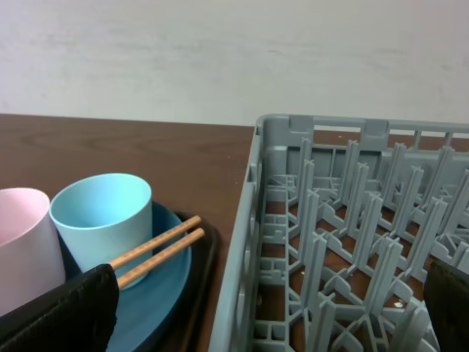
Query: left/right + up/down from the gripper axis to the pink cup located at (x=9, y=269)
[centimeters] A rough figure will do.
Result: left 18 centimeters and down 8 centimeters
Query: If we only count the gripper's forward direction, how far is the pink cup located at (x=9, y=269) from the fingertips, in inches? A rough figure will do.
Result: 4 inches
